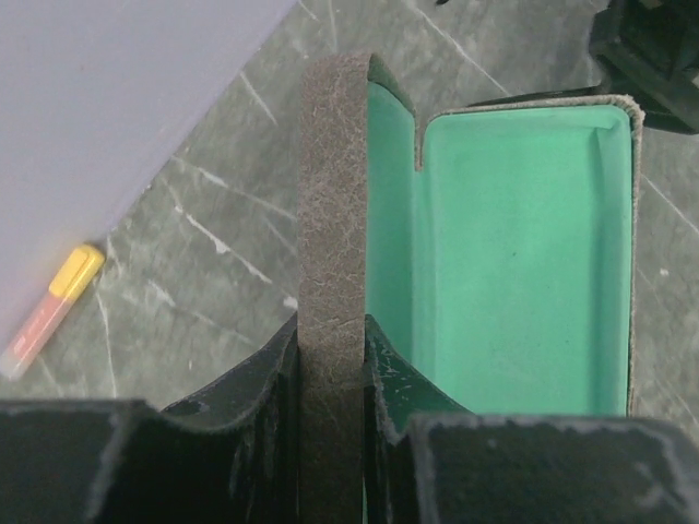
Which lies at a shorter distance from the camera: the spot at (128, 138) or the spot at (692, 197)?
The spot at (692, 197)

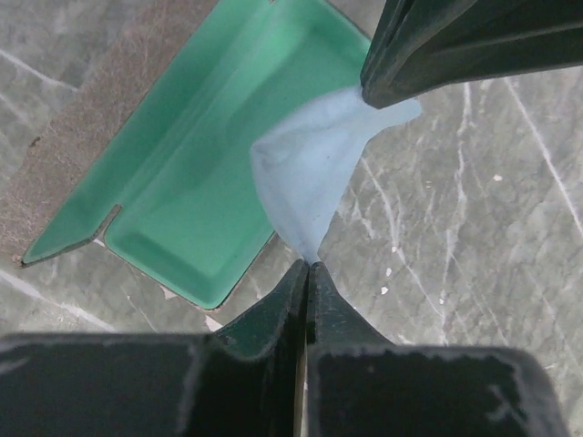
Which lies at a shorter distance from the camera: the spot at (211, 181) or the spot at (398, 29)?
The spot at (398, 29)

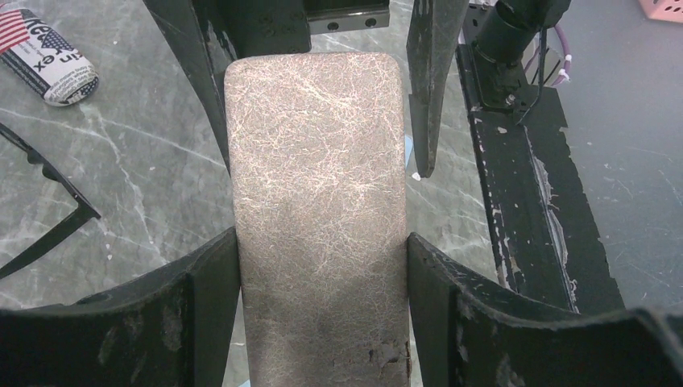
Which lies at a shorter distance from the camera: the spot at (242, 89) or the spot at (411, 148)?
The spot at (242, 89)

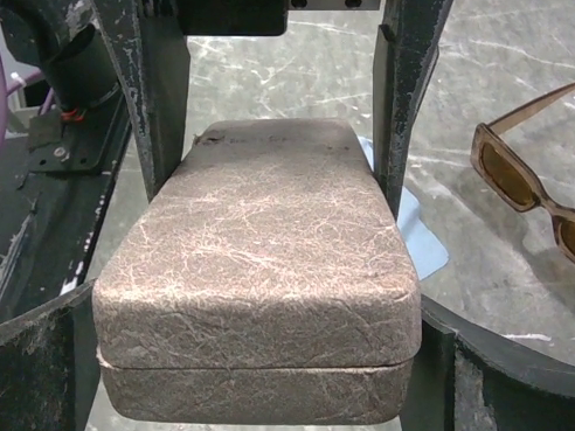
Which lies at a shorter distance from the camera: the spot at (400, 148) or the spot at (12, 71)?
The spot at (400, 148)

